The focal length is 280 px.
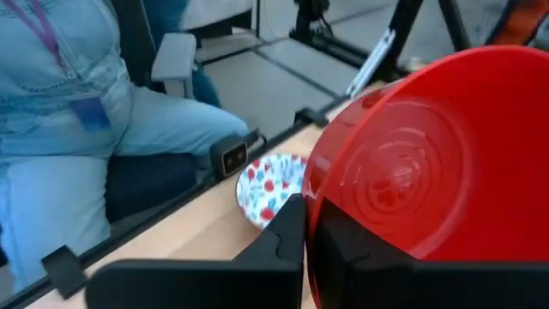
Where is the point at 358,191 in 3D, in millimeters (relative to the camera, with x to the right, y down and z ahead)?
(41, 17, 136)

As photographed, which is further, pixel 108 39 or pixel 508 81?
pixel 108 39

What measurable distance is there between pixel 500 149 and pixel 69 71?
0.677m

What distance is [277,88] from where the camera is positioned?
229.3cm

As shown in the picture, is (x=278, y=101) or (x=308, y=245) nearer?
(x=308, y=245)

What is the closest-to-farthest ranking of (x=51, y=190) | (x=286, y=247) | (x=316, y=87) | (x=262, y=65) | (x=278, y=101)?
(x=286, y=247), (x=51, y=190), (x=278, y=101), (x=316, y=87), (x=262, y=65)

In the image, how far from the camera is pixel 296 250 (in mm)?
62

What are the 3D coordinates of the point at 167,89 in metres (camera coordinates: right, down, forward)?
(-0.324, -0.200, 0.829)

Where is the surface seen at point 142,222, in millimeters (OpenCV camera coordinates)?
(-163, 81, 338)

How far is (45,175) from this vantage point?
1.922ft

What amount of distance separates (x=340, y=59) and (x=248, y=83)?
1707 millimetres

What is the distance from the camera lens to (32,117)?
563 millimetres

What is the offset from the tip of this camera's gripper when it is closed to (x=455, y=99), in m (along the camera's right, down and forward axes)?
(0.071, -0.044, 0.015)

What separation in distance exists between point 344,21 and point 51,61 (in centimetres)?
336.3

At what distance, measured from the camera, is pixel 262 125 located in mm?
1920

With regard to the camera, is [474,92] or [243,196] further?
[243,196]

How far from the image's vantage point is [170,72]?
2.319 feet

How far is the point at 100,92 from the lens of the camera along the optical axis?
0.607m

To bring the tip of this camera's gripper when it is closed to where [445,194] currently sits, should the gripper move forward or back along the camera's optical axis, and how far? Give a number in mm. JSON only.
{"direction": "forward", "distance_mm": 36}

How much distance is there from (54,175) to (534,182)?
0.760 metres

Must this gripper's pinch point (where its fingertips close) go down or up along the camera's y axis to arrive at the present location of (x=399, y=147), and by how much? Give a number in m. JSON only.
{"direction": "up", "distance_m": 0.023}

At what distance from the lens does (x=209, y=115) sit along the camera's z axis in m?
0.806

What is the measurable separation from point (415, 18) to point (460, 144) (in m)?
0.507

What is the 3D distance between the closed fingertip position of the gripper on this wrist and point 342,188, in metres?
0.031

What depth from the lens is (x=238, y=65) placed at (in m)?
2.547

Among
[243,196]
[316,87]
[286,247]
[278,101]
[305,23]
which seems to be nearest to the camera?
[286,247]

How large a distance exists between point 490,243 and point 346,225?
113mm
